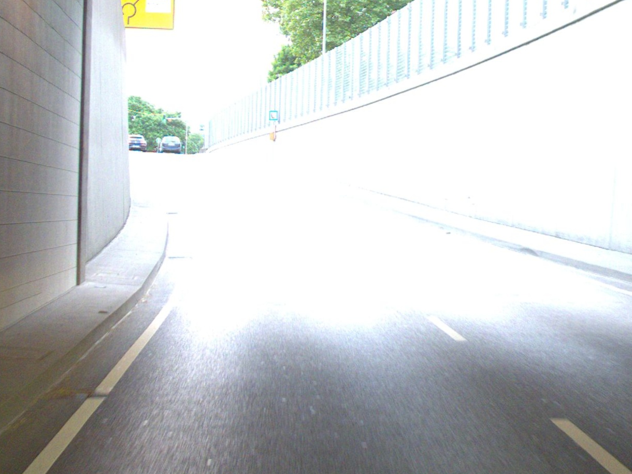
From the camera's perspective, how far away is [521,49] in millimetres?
45655

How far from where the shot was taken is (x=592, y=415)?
1193cm

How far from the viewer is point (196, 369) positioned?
14.9 metres

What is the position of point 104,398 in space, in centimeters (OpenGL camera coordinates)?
(-152, -116, -1283)

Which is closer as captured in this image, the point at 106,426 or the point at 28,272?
the point at 106,426

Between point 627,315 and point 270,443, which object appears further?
point 627,315

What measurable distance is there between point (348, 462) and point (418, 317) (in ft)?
33.3

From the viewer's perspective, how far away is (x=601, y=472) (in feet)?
31.7

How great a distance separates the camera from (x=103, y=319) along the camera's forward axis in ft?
58.9

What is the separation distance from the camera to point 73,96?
2015 cm

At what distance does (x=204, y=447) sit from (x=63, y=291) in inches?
377

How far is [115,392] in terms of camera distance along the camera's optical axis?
43.4 feet

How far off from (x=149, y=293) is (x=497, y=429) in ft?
38.6

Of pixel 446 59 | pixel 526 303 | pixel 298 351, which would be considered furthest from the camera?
pixel 446 59

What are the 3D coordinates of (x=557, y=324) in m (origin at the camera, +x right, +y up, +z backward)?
(2.64, -0.95, -19.38)

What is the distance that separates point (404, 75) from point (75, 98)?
4774 centimetres

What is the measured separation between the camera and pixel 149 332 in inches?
729

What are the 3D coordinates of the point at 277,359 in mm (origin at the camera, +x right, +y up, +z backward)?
(-335, -1061, -15479)

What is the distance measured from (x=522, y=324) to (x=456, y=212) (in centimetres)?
3275

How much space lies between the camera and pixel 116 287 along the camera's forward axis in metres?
23.2

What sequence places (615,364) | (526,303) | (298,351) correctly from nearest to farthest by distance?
(615,364), (298,351), (526,303)

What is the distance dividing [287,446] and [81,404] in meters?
2.53

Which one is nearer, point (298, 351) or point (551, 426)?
point (551, 426)
